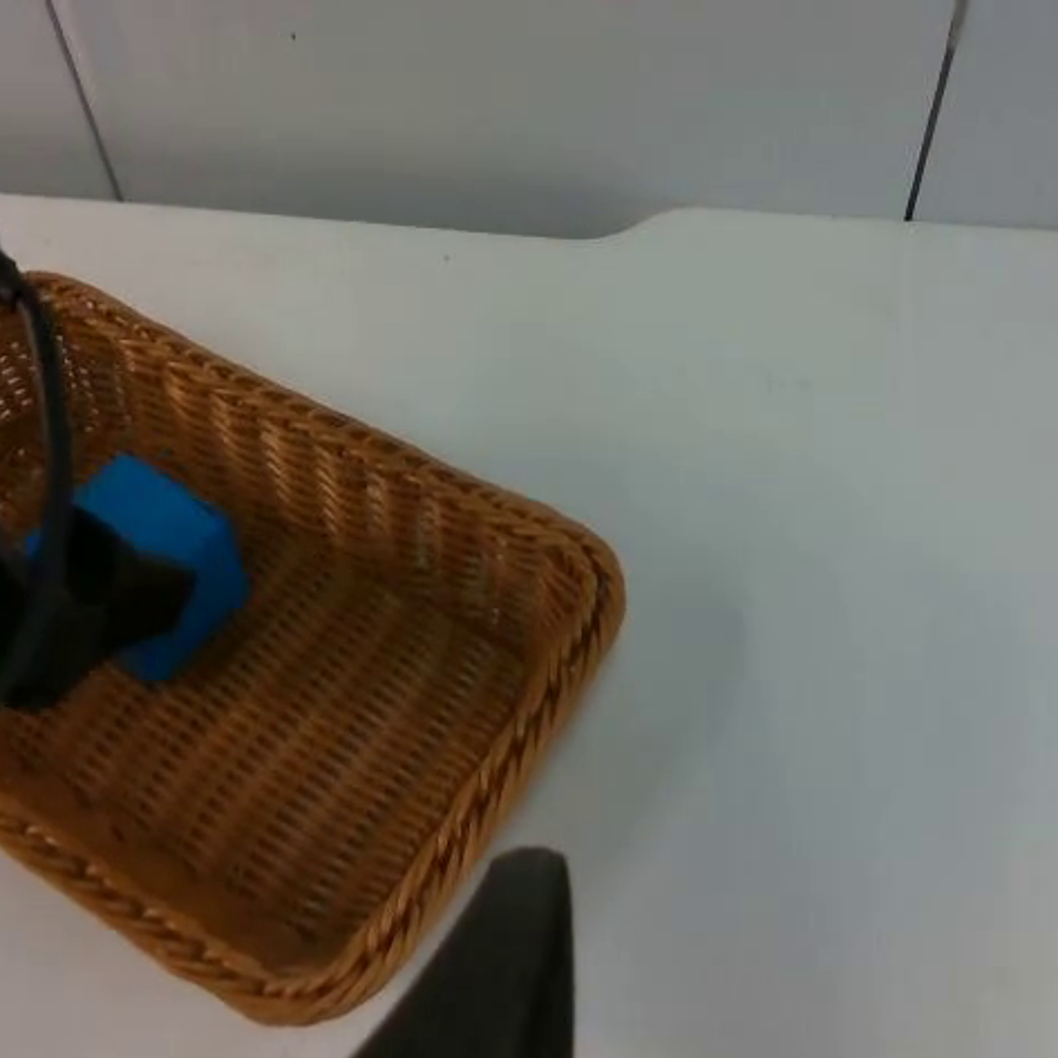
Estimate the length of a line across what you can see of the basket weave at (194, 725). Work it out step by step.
Actual span: about 19.5 cm
Edges: (103, 915), (343, 417)
Span in pixels = sqrt((343 - 103)^2 + (915 - 417)^2) = 553 px
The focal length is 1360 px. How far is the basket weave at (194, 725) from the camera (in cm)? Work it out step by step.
Distance = focal length * actual span / span in pixels = 1360 * 19.5 / 553 = 48.0 cm
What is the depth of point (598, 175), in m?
0.674
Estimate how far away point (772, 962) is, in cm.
46.6
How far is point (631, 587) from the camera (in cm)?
55.4
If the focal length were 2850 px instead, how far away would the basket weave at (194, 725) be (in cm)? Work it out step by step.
Distance = focal length * actual span / span in pixels = 2850 * 19.5 / 553 = 100.5 cm
